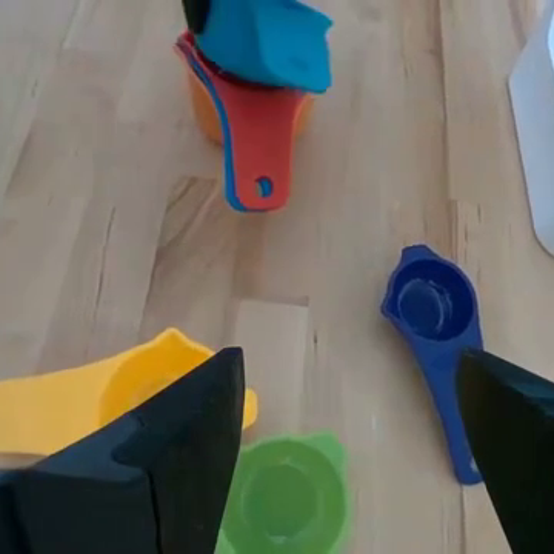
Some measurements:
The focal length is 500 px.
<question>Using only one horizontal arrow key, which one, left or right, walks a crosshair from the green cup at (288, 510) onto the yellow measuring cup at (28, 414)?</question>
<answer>left</answer>
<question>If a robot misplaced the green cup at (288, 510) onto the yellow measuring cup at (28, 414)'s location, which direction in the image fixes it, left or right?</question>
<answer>right</answer>
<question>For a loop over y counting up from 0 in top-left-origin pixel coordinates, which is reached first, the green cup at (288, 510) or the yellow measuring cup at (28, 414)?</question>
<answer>the yellow measuring cup</answer>
